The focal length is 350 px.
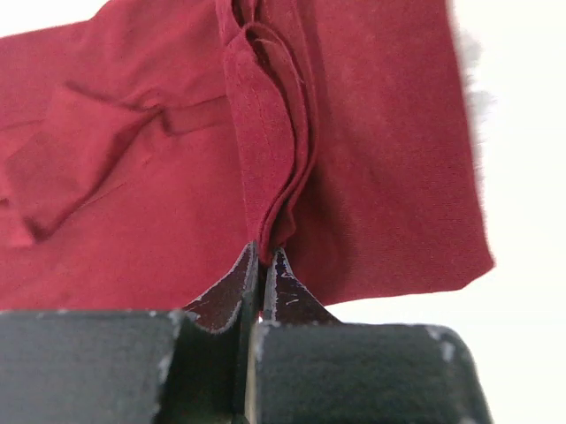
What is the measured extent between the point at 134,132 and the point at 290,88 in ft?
0.435

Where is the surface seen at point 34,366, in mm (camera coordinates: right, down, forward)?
(-22, 14, 31)

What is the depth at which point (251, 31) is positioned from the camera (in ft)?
0.601

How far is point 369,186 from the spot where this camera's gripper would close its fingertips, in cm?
7.6

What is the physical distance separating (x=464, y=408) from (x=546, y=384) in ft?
0.741

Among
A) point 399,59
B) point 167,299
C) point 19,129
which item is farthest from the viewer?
point 19,129

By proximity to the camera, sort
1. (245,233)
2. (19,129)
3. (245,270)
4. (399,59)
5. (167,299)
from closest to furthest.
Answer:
(245,270) → (399,59) → (245,233) → (167,299) → (19,129)

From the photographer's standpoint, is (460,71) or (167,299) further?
(167,299)

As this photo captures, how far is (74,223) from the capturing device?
0.281 metres

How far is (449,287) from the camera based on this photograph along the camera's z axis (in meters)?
0.196

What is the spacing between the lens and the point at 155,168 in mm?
255

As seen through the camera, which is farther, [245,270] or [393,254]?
[393,254]

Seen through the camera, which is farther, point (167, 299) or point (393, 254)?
point (167, 299)

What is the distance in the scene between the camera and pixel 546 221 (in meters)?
0.188

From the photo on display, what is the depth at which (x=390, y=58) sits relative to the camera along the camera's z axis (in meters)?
0.186

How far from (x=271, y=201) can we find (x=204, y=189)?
8.9 cm

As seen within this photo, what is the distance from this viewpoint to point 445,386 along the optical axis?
0.030 m

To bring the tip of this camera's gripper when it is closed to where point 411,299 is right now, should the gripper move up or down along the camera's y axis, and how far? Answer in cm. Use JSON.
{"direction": "down", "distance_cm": 3.5}

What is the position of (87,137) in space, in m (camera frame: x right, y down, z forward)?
(-0.148, -0.058, 0.260)

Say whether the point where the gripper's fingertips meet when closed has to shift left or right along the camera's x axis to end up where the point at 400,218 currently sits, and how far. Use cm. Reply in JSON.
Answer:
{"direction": "right", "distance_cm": 7.2}

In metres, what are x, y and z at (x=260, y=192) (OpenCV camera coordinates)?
(-0.011, -0.011, 0.176)

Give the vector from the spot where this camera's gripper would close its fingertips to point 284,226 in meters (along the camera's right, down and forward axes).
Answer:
(0.007, -0.012, 0.019)

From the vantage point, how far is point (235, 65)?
0.185m

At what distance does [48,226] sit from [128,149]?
98 mm

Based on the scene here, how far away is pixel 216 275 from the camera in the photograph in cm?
24.4

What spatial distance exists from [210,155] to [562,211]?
0.696 feet

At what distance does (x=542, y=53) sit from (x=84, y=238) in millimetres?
333
